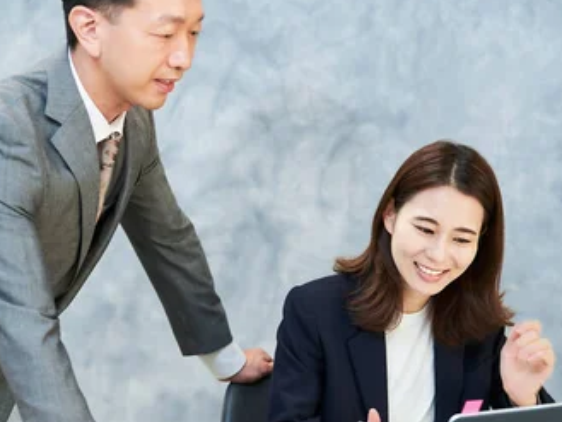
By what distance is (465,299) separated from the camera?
2117 millimetres

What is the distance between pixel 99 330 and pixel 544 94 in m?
1.73

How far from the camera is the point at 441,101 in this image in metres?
3.51

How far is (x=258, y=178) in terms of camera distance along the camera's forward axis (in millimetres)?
3636

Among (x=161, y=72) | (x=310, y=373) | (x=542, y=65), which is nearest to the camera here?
(x=161, y=72)

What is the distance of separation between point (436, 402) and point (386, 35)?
68.2 inches

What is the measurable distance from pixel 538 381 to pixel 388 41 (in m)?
1.78

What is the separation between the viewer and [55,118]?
1652 mm

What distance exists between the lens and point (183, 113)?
3.70 meters

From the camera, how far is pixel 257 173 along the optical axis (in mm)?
3636

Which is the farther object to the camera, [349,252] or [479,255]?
[349,252]

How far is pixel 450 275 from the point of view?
202 centimetres

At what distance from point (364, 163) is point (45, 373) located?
2236 mm

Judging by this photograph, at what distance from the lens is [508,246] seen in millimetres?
3511

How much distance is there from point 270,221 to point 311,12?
27.8 inches

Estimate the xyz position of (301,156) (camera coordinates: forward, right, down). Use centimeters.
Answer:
(360, 7, -18)

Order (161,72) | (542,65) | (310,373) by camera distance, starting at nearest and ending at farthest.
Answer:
(161,72)
(310,373)
(542,65)

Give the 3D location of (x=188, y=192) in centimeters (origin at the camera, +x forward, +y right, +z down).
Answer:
(371, -32, -6)

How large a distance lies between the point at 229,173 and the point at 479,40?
93 centimetres

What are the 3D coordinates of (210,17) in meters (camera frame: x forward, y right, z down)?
(3.65, -0.24, -0.65)

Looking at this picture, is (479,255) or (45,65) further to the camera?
(479,255)

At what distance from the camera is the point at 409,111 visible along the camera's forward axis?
3.53 metres

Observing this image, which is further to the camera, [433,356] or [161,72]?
[433,356]
